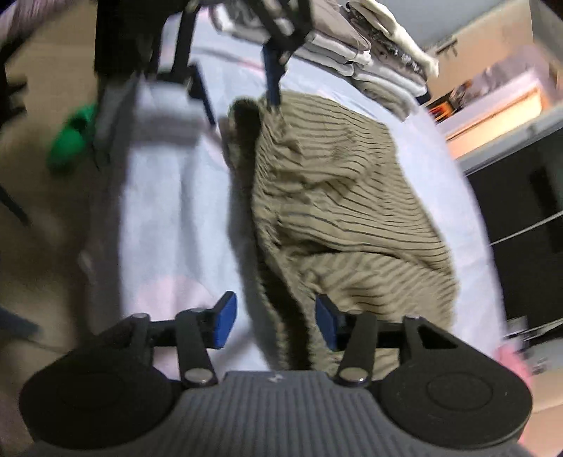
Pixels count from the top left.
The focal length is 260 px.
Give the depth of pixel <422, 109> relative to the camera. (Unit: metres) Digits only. 1.172
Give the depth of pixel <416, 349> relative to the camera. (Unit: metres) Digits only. 0.063
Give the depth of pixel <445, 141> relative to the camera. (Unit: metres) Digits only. 1.219
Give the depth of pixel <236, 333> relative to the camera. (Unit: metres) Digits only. 0.200
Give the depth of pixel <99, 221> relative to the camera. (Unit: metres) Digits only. 0.162
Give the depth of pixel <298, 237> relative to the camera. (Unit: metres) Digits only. 0.216
